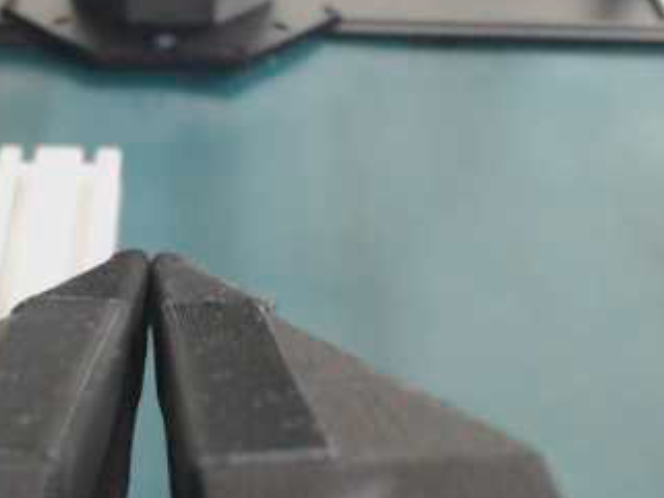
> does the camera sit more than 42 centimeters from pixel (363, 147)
Yes
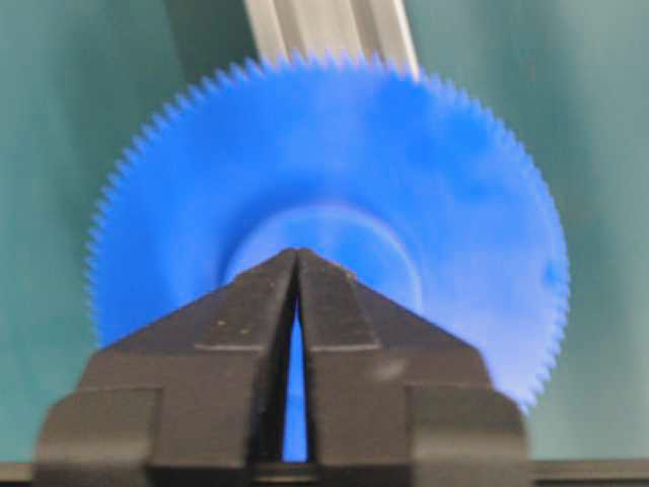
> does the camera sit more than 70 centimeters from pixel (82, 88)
No
